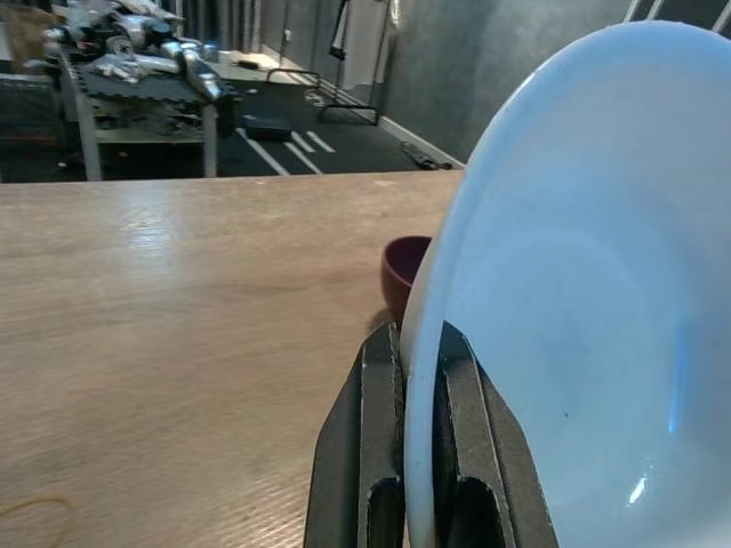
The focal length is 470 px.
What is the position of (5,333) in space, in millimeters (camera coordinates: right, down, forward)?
(-236, 40, 297)

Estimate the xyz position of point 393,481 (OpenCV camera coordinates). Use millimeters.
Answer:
(3, 29, 64)

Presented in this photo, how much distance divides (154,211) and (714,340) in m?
0.474

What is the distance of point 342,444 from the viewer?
6.9cm

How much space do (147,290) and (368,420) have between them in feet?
1.126

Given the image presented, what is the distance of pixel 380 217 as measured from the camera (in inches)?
23.46

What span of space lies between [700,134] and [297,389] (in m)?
0.264

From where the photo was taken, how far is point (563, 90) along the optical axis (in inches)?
3.27

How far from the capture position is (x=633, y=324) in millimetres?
143

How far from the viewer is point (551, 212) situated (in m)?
0.124

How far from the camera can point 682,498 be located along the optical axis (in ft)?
0.459

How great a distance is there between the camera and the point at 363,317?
403mm

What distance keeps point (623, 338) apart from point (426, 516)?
0.100 m

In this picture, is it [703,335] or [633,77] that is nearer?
[633,77]

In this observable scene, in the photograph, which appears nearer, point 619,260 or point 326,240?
point 619,260

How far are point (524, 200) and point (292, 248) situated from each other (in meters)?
0.382

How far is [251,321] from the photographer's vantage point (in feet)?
1.191

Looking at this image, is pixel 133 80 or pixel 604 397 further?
pixel 133 80

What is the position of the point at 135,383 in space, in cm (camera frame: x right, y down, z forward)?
(-14.7, 6.9, 28.7)

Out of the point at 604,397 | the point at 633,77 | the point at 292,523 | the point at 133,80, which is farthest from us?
the point at 133,80

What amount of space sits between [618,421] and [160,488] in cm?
21.7

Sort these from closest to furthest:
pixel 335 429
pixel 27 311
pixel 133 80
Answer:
pixel 335 429 → pixel 27 311 → pixel 133 80

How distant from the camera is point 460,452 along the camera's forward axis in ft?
0.218
